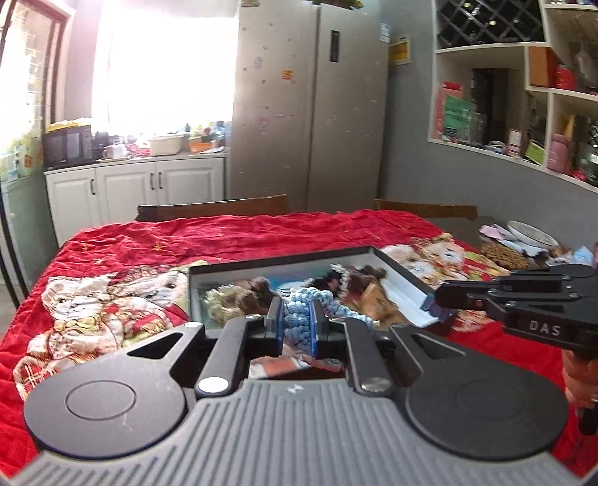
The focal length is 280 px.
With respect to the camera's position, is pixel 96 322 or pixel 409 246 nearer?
pixel 96 322

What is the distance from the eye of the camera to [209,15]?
5.239 ft

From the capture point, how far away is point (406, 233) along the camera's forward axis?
64.5 cm

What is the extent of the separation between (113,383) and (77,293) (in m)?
0.42

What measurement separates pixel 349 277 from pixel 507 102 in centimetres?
212.0

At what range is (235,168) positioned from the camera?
1.42 metres

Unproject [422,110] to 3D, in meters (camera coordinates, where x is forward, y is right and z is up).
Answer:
(1.319, 0.698, 0.705)

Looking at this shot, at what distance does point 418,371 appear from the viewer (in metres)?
0.06

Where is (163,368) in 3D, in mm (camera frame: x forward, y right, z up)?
(63, -36, -35)

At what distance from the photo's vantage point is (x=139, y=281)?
39.4 centimetres

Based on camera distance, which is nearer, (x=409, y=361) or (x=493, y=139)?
(x=409, y=361)

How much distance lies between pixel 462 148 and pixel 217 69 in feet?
5.97

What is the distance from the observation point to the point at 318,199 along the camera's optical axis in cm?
160.7

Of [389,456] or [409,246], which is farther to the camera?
[409,246]

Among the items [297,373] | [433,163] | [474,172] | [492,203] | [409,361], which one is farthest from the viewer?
[433,163]

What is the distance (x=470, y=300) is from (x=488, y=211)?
3.601ft

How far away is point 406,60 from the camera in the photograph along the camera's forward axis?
1343 millimetres

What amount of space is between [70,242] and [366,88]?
1.60 m

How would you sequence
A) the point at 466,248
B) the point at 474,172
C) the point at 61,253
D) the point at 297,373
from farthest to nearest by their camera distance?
the point at 474,172, the point at 466,248, the point at 61,253, the point at 297,373

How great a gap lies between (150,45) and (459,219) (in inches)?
94.20

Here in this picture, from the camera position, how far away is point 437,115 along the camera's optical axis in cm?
121.7

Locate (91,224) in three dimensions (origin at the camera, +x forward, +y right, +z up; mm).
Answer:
(1569, -1444, 96)

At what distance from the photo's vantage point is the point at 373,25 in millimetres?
1274
